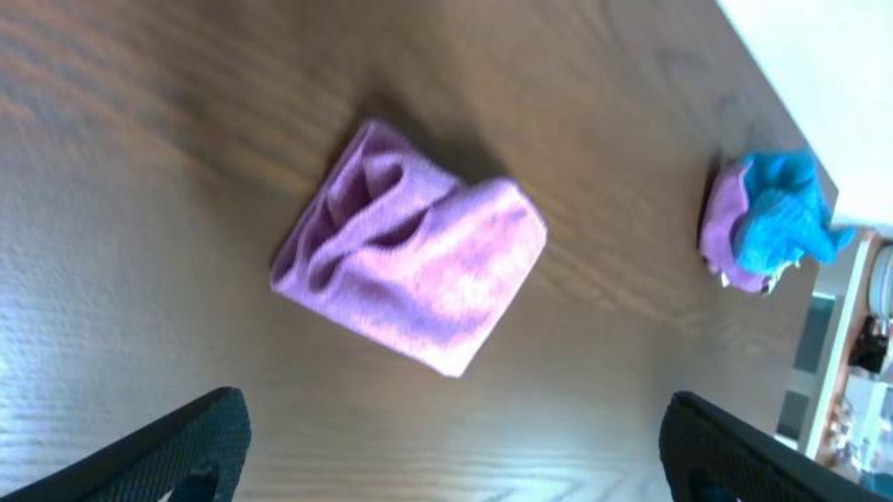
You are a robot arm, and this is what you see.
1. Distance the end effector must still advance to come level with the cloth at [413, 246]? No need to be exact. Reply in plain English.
For the fingertips to be even with the cloth at [413, 246], the arm must advance 13 cm.
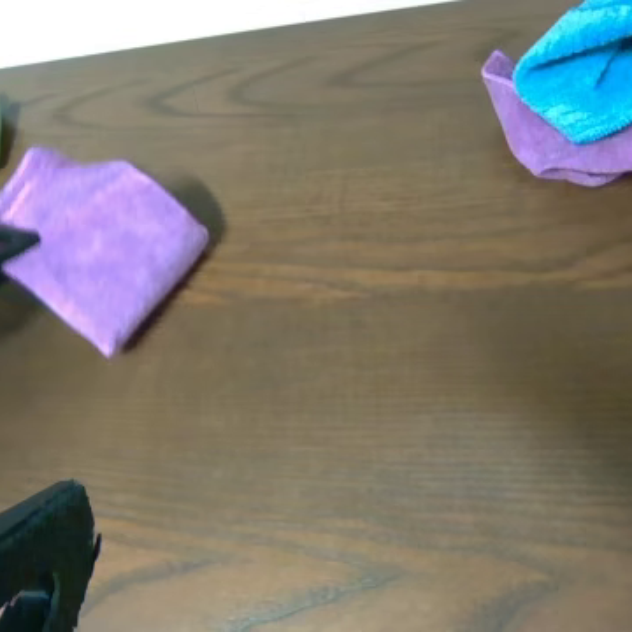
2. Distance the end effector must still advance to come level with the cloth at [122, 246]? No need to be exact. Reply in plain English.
For the fingertips to be even with the cloth at [122, 246], the arm must advance 33 cm.
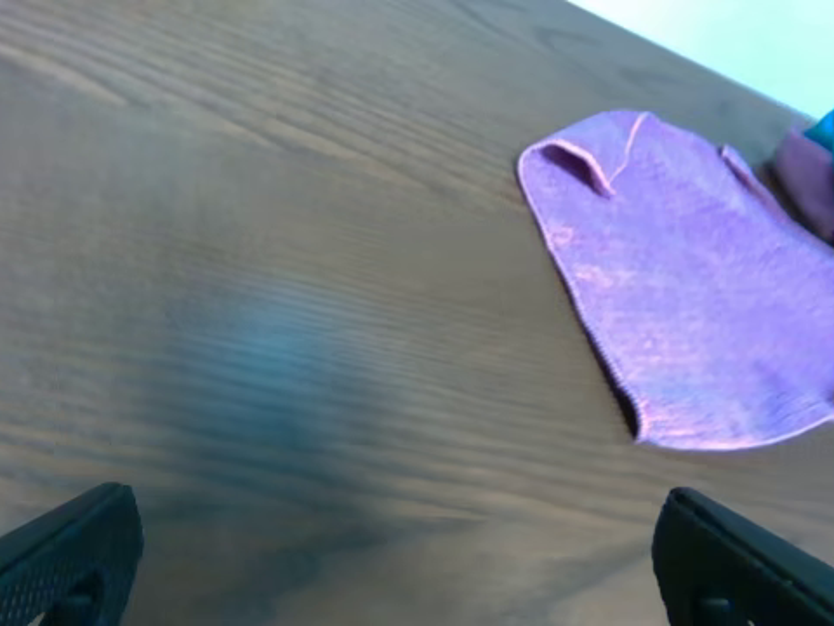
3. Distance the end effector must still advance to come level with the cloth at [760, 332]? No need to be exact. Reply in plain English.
For the fingertips to be even with the cloth at [760, 332], the arm must advance 27 cm.
